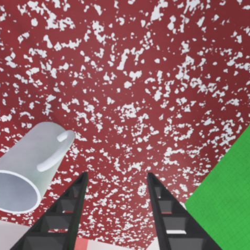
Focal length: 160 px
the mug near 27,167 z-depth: 164 millimeters.
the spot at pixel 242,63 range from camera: 223 millimeters.
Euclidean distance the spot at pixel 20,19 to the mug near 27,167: 182 millimeters.
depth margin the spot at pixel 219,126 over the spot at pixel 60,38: 65 millimeters.
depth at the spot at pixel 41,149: 194 millimeters.
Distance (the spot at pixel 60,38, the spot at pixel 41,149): 146 millimeters.
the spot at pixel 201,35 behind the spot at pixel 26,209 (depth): 27 millimeters.
